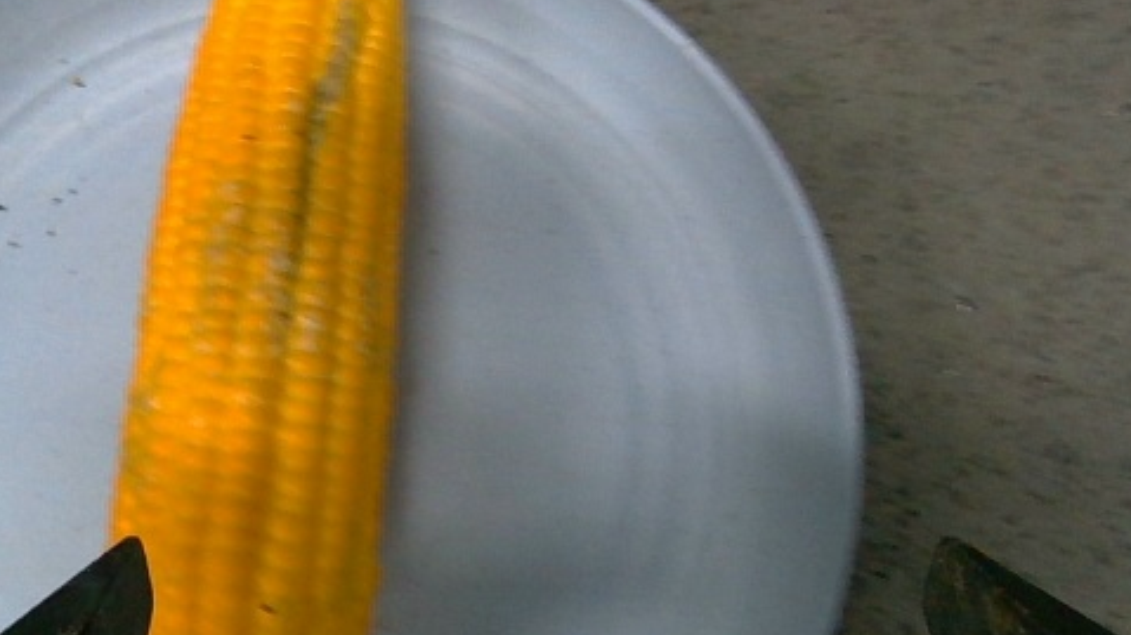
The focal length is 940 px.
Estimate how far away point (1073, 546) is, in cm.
19.6
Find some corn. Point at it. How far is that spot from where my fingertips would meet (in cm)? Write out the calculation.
Where the fingertips would meet: at (514, 562), depth ≈ 10.0 cm
Corn: at (258, 411), depth ≈ 15.4 cm
Ahead = object depth − fingertip depth = 15.4 − 10.0 = 5.4 cm
Right of the fingertips ≈ -3.8 cm
Down from the fingertips ≈ -1.3 cm
Distance = √(ahead² + right² + down²) = √(5.4² + (-3.8)² + (-1.3)²) = 6.7 cm
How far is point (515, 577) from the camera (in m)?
0.193
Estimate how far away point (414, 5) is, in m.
0.206
